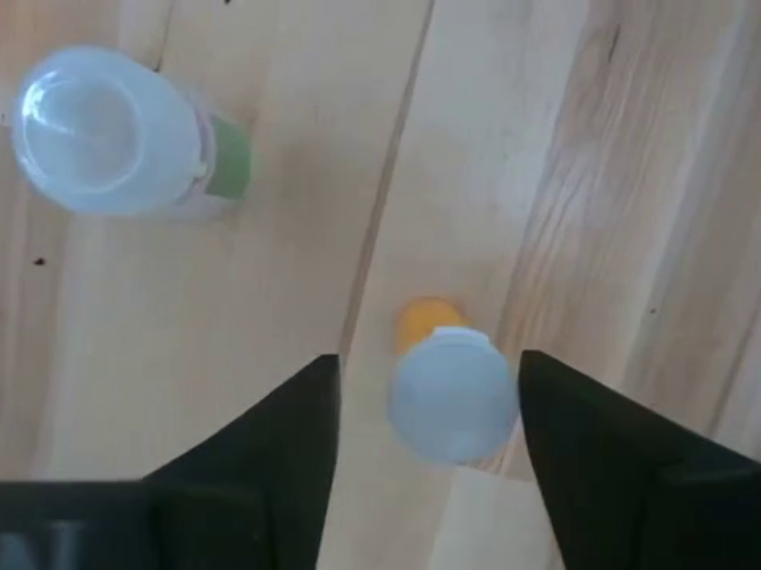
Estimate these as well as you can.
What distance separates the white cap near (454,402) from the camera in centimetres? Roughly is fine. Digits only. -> 10
